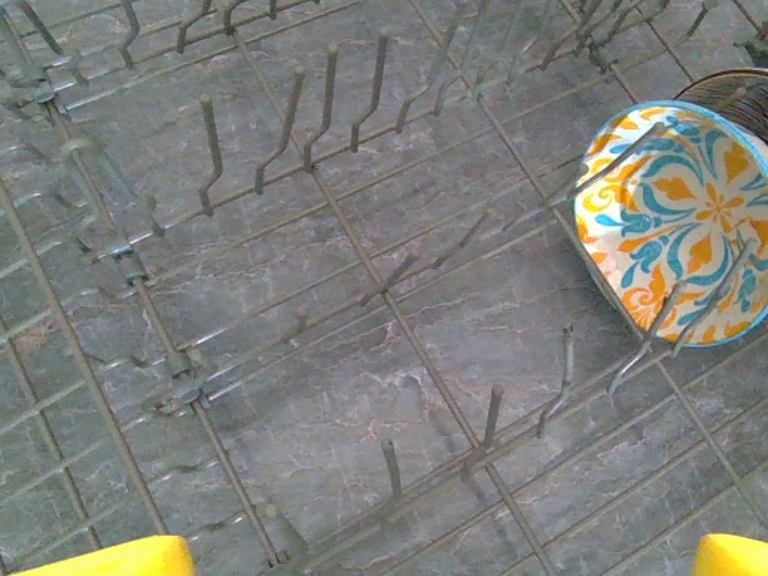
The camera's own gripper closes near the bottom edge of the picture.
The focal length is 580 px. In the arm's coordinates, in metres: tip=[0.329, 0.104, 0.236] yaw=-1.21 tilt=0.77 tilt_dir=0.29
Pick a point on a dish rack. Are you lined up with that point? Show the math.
Dish rack: at (490, 418)
Spot straight below the gripper: (414, 542)
Error right in the picture ≈ 0.041 m
Error up in the picture ≈ 0.067 m
Picture right, in the arm's axes = (cos(yaw), sin(yaw)) = (cos(-1.21), sin(-1.21)) = (0.353, -0.936)
Picture up, in the arm's axes = (-sin(yaw), cos(yaw)) = (0.936, 0.353)
Move = error right * picture right + error up * picture up = 0.041 * (0.353, -0.936) + 0.067 * (0.936, 0.353) = (0.077, -0.015) m
New position = tip + move = (0.329, 0.104) + (0.077, -0.015) = (0.406, 0.089) m
Length of the move = sqrt(0.077^2 + (-0.015)^2) = 0.078 m
Lined up (within 0.02 m)? 0.078 >= 0.02, so no
